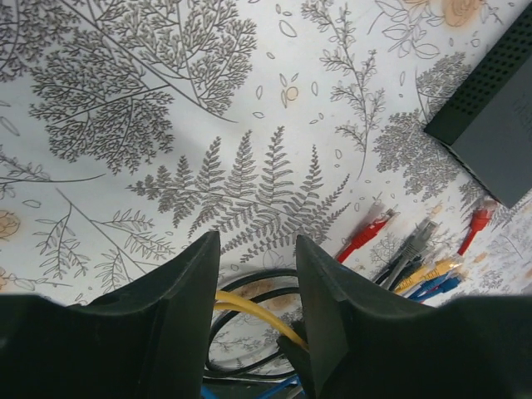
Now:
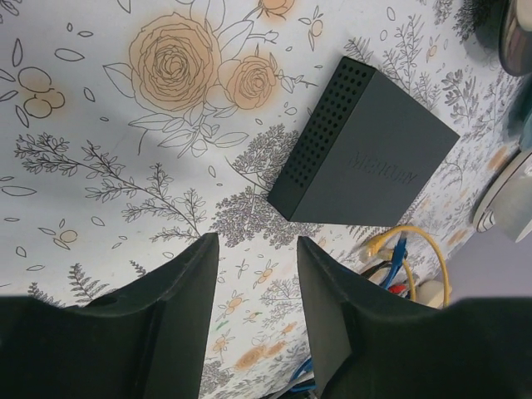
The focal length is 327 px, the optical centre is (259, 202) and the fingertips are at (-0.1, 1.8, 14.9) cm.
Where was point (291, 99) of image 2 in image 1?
[480, 30]
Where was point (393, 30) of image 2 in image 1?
out of view
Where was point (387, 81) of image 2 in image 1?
out of view
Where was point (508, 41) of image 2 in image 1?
out of view
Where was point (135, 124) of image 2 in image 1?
[379, 2]
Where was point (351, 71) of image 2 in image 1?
out of view
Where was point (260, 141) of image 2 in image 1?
[443, 64]
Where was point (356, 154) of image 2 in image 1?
[521, 97]
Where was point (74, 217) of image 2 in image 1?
[304, 74]
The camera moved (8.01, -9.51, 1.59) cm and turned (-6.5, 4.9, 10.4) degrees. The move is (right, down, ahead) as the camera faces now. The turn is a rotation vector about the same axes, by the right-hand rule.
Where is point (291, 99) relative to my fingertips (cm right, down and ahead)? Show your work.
Match in image 1: (480, 30)
Lens distortion: small
With the camera's turn undone = (480, 30) rotated by (6.5, -4.9, -10.4) degrees = (418, -47)
Disparity in y = -47 − 99 = -146 px
Pixels from centre = -47 − 202 = -249 px
Depth = (focal length × move down − pixels from centre × move ahead) ÷ disparity = (327 × (-9.51) − (-249) × 1.59) ÷ (-146) = (-3109.77 − (-395.91)) ÷ (-146) = -2713.86 ÷ (-146) = 18.6 cm
Right of the camera = (x − centre x) × depth ÷ focal length = (291 − 259) × 18.6 ÷ 327 = 1.8 cm
Down from the camera = (y − centre y) × depth ÷ focal length = (99 − 202) × 18.6 ÷ 327 = -5.9 cm
Offset = (right, down, depth) − fingertips = (1.8, -5.9, 18.6) − (-0.1, 1.8, 14.9) = (1.9, -7.7, 3.7) cm
Between the fingers? no
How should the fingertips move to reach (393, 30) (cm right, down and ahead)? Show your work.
Match in image 1: out of view, so can't triangulate
Estimated depth ≈ 19.6 cm
Right of the camera ≈ 8.2 cm
Down from the camera ≈ -10.5 cm
Offset = (right, down, depth) − fingertips = (8.2, -10.5, 19.6) − (-0.1, 1.8, 14.9) = (8.3, -12.3, 4.7) cm
Between the fingers? no
